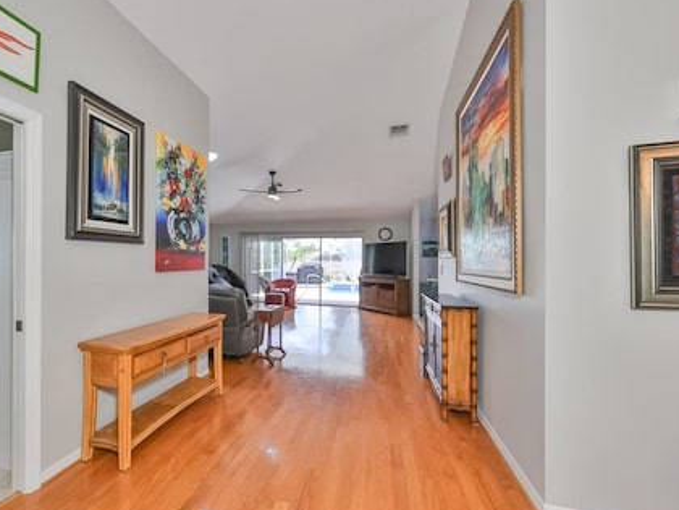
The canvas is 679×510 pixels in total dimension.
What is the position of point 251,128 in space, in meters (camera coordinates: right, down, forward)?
(-1.14, -1.56, 4.42)

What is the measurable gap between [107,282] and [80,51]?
54.9 inches

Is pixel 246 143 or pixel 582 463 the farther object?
pixel 246 143

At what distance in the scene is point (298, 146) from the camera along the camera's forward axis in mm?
5737

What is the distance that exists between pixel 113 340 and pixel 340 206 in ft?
22.9

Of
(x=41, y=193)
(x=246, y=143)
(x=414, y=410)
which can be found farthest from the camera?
(x=246, y=143)

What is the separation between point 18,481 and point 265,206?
7254mm

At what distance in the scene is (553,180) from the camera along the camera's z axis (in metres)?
1.85

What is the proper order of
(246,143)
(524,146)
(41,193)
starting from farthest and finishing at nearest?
(246,143) > (524,146) > (41,193)

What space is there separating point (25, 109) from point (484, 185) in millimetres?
2735

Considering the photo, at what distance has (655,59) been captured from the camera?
1.80 meters

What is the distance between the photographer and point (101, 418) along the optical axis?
7.04 feet

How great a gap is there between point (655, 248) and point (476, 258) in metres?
1.17

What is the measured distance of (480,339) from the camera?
2.95 metres

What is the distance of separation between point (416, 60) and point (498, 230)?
229 centimetres

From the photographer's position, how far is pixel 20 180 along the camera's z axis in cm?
164

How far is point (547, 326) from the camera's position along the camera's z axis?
1.85 m

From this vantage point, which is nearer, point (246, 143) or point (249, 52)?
point (249, 52)

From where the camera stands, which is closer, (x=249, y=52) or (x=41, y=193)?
(x=41, y=193)

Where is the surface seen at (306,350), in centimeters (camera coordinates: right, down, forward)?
(-51, 129, 494)

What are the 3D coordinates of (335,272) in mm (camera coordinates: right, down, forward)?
(-247, 505, 10453)

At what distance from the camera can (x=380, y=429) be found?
8.67ft

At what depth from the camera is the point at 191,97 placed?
3.12 meters
